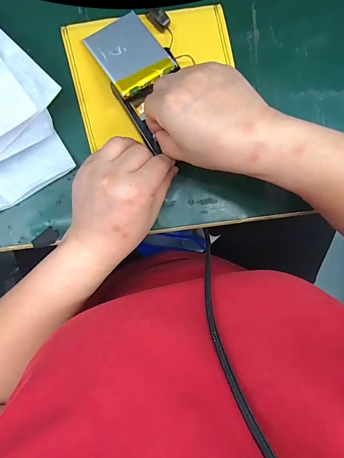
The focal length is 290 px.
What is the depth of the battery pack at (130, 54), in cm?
29.0
